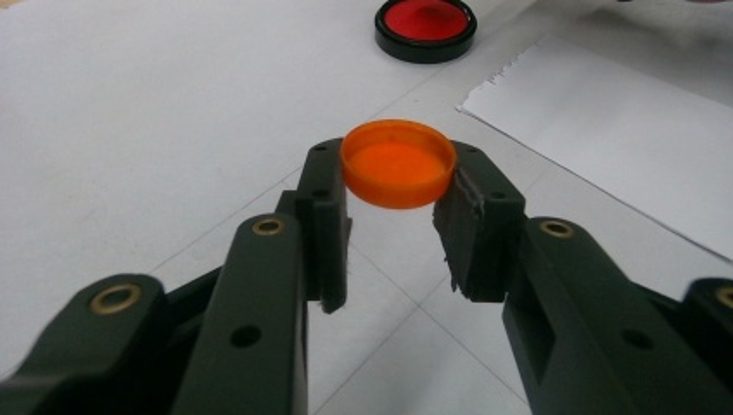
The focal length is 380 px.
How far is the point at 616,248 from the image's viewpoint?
16.7 centimetres

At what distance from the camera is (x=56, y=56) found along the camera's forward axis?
25.6 centimetres

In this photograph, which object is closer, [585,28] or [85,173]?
[85,173]

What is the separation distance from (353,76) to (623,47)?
0.609 ft

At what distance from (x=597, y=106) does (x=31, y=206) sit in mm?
309

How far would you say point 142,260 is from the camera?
0.17m

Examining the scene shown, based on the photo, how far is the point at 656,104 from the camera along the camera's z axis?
0.722 ft

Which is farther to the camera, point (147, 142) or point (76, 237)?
point (147, 142)

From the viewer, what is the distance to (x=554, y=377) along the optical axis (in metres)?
0.06

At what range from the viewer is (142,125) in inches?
8.52

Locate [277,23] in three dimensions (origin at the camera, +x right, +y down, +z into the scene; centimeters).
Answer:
(-6.6, -13.6, 27.6)

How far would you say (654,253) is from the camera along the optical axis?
0.542ft

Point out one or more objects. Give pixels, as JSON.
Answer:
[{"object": "shallow orange cap", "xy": [398, 159]}]

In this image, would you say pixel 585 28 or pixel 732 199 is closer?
pixel 732 199

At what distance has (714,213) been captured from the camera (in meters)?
0.18

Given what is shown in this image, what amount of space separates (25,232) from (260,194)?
0.11 metres

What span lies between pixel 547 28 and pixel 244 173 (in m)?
0.23

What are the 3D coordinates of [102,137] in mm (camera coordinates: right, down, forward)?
(-149, -40, 211)
